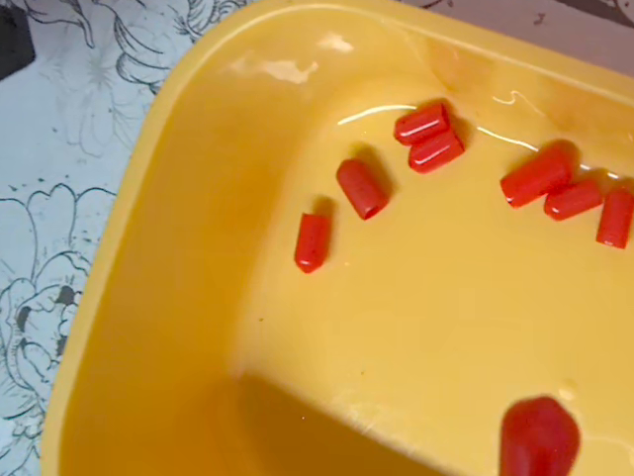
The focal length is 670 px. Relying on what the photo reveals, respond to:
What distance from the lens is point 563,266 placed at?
0.669ft

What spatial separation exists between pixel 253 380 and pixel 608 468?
0.12 metres

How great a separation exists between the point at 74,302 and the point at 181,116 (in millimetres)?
120

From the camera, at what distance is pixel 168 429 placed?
0.761 ft

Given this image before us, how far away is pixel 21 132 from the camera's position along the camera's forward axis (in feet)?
0.99

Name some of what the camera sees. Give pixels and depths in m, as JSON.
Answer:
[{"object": "storage box", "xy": [118, 312], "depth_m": 0.206}]

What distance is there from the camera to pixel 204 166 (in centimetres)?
20.9

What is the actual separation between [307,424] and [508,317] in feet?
0.25

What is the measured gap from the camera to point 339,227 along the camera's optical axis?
0.24 meters

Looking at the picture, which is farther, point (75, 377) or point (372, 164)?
point (372, 164)

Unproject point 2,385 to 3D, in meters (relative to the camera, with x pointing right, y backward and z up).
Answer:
(-0.108, -0.304, -0.049)

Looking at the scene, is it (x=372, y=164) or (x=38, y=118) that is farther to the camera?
(x=38, y=118)

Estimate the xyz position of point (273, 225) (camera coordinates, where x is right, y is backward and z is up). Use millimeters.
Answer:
(-12, -243, 5)

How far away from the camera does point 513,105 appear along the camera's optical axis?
0.20 m

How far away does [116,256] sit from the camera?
0.20 m

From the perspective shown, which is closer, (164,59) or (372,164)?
(372,164)

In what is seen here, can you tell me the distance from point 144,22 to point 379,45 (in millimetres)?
123

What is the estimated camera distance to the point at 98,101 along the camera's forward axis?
28.8 centimetres
